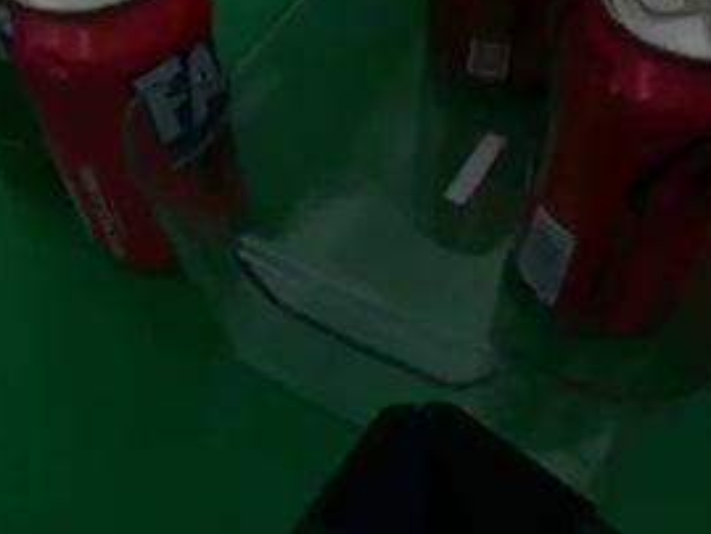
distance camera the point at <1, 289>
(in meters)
~0.336 m

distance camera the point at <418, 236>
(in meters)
~0.347 m

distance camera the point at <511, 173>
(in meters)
~0.363 m

